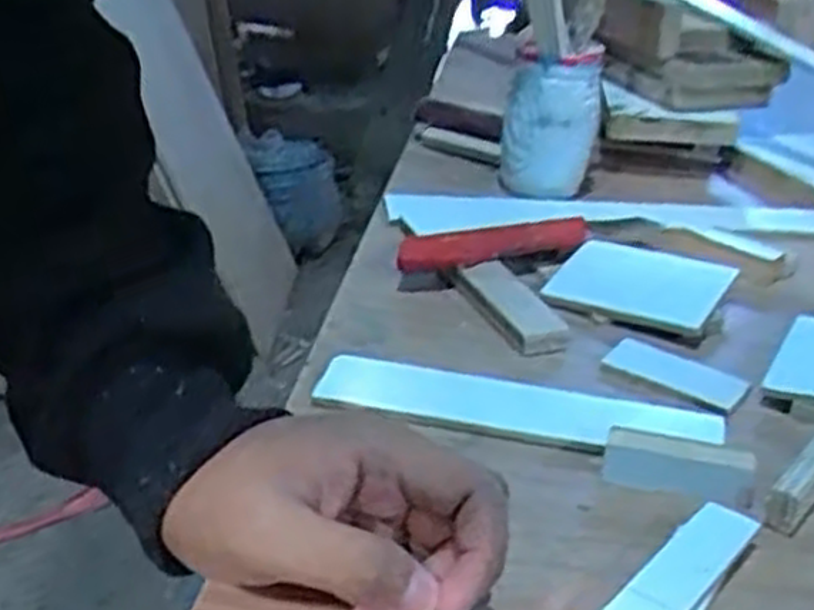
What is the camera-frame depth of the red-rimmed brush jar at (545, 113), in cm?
73.9
